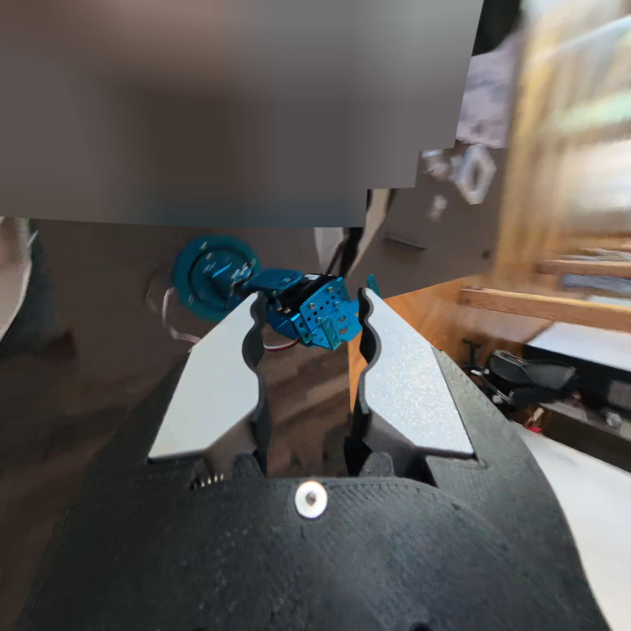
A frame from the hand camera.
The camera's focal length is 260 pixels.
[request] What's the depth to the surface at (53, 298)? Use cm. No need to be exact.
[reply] It's 33 cm away.
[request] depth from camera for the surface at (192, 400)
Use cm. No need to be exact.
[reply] About 7 cm from the camera.
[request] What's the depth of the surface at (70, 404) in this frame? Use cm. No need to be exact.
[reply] 120 cm from the camera.
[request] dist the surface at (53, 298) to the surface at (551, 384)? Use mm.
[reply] I'd say 3491 mm.
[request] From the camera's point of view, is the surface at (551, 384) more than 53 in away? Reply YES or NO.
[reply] YES
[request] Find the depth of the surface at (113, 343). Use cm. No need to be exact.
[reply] It's 38 cm away.
